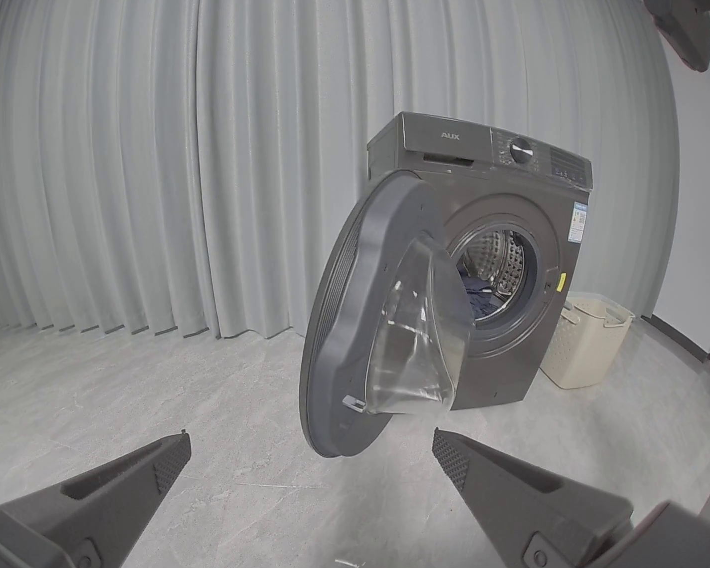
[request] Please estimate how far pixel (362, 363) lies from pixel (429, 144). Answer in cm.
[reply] Close to 47.6 centimetres.
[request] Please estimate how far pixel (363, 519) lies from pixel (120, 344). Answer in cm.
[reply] Close to 137.2 centimetres.
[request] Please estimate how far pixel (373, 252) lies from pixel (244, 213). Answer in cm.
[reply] Close to 92.2 centimetres.
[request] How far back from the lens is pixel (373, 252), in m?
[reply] Depth: 0.253 metres.
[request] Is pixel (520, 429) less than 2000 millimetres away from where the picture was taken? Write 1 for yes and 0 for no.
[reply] 1
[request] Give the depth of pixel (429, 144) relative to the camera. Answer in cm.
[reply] That's 51.9 centimetres.
